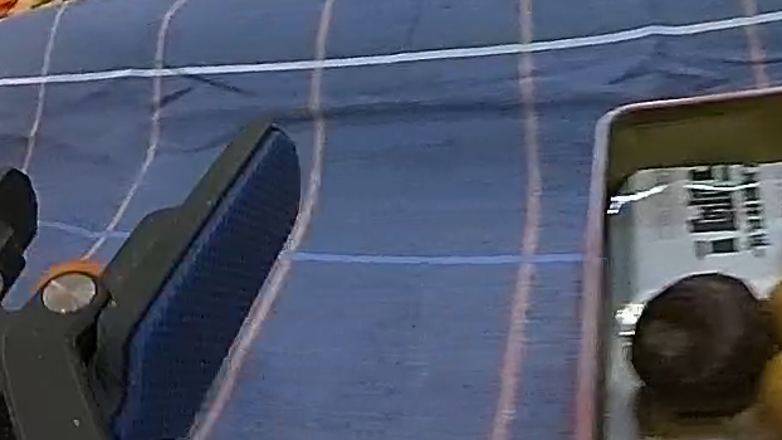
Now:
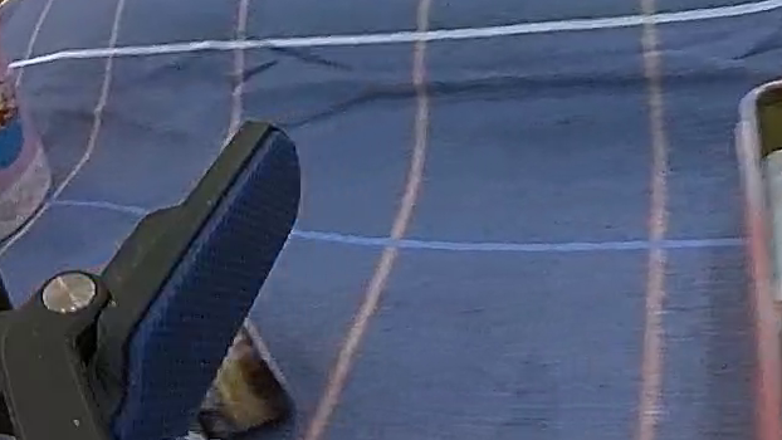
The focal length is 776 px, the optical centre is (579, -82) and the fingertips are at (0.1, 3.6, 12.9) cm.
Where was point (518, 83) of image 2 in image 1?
[406, 108]
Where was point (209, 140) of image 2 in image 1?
[130, 162]
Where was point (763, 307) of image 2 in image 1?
[589, 318]
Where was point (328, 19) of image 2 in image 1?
[237, 48]
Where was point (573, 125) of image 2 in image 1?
[454, 146]
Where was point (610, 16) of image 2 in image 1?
[490, 45]
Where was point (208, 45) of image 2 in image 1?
[129, 73]
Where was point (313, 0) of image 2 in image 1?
[224, 30]
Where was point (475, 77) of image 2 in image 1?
[367, 102]
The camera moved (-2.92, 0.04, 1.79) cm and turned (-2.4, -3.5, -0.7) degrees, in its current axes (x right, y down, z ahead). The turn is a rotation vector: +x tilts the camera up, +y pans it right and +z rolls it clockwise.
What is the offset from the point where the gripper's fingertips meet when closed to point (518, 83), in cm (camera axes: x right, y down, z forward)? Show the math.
Match in image 1: (406, 108)
Lens distortion: too large to triangulate
Depth by eye ~ 28.7 cm
Right of the camera = (x - centre x) * depth / focal length = (518 - 579) * 28.7 / 776 = -2.3 cm
Down from the camera = (y - centre y) * depth / focal length = (83 - (-82)) * 28.7 / 776 = 6.1 cm
From the fingertips = (right, down, depth) - fingertips = (-2.3, 6.1, 28.7) - (0.1, 3.6, 12.9) = (-2.4, 2.5, 15.8) cm
Between the fingers? no
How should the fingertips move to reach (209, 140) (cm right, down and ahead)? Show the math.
Match in image 1: (130, 162)
Lens distortion: too large to triangulate
Depth by eye ~ 30.0 cm
Right of the camera ~ -16.1 cm
Down from the camera ~ 9.7 cm
From the fingertips = (right, down, depth) - fingertips = (-16.1, 9.7, 30.0) - (0.1, 3.6, 12.9) = (-16.2, 6.1, 17.1) cm
Between the fingers? no
